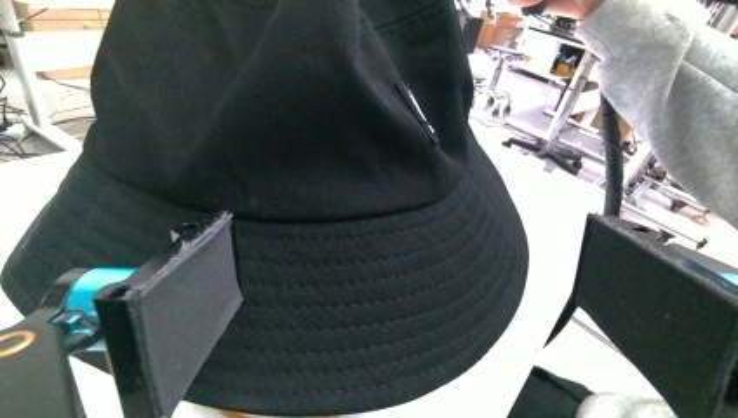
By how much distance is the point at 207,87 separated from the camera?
0.467 feet

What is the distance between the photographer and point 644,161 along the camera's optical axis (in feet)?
6.437

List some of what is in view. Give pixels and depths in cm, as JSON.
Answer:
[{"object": "stitched brim", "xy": [364, 288], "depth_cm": 14.8}, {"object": "grey sleeve", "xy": [670, 94], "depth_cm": 36.6}, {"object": "crown", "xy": [416, 110], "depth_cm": 16.0}]

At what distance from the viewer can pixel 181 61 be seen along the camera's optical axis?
0.145 metres

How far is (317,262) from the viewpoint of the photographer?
147 mm

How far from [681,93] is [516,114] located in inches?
122.26

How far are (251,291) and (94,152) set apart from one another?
0.294 ft

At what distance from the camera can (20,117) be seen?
158.8 centimetres

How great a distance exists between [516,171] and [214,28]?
632 millimetres

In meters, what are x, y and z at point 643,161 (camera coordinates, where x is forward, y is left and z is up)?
(1.949, -1.423, 0.250)

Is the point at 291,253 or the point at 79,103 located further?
the point at 79,103

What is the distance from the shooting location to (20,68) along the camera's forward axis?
1441mm

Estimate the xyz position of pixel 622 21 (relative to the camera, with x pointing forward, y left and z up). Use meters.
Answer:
(0.374, -0.253, 0.187)

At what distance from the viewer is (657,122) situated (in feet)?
1.250

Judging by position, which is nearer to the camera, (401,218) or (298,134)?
(298,134)

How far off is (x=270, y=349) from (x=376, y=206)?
68 mm

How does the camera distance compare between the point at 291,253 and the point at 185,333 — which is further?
the point at 291,253

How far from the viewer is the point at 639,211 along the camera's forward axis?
2202 millimetres
